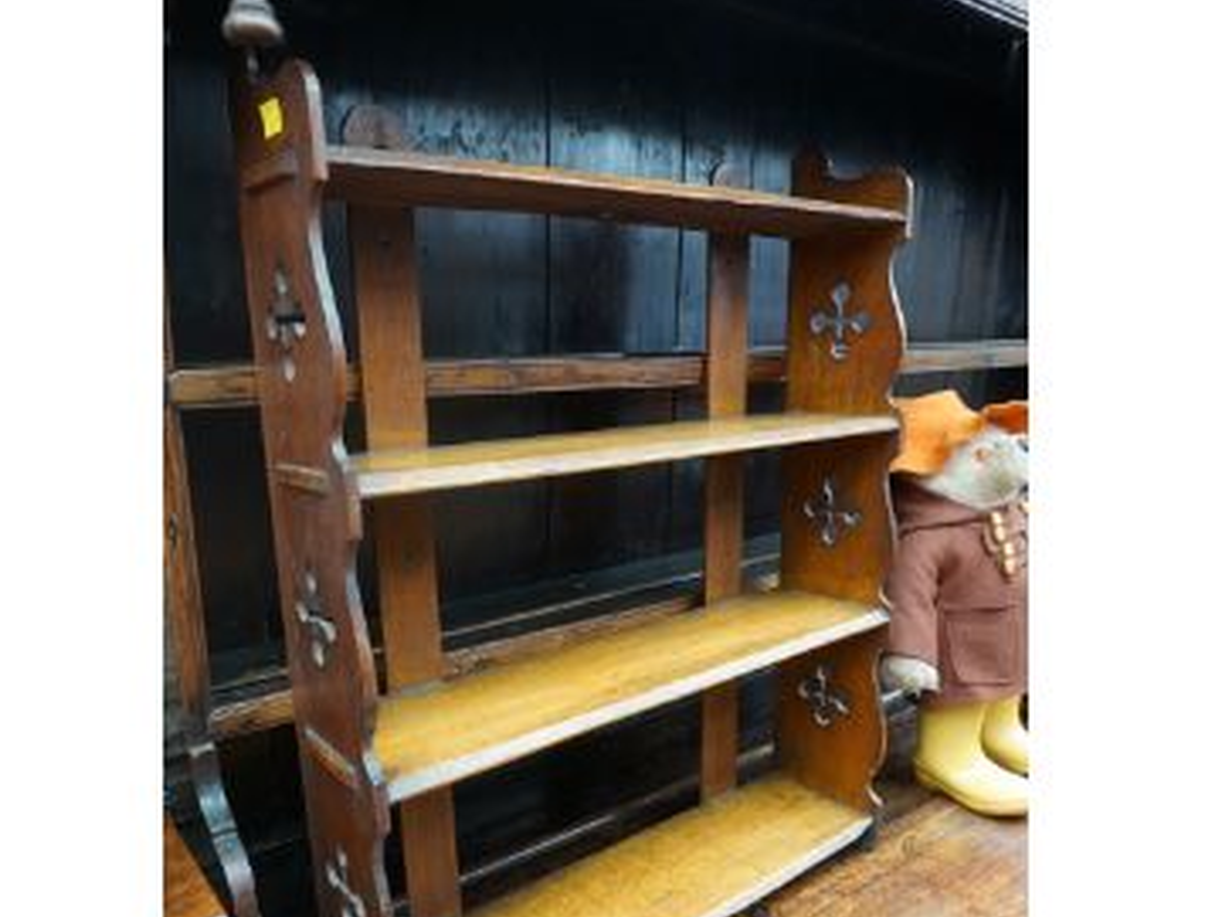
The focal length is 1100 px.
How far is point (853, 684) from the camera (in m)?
1.349
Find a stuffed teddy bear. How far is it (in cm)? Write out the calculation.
Pixel: (962, 596)
Endpoints: (952, 392), (972, 810)
Span in pixels = √((972 − 952)² + (810 − 392)²) = 418 px
Physical span ≈ 52.8 cm
Distance = focal length × physical span ÷ span in pixels = 1100 × 52.8 ÷ 418 = 138.9 cm
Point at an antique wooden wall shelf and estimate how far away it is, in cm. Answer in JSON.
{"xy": [582, 674], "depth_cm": 111.9}
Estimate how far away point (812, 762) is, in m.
1.428
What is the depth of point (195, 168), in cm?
100.4
